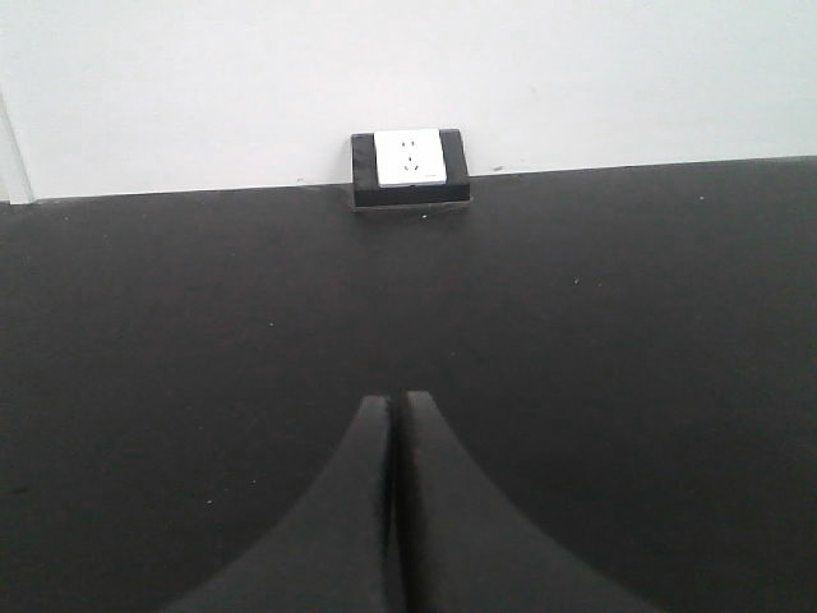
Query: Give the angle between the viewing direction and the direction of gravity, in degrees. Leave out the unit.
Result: 58
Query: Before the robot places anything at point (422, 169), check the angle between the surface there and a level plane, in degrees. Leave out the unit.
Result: 32
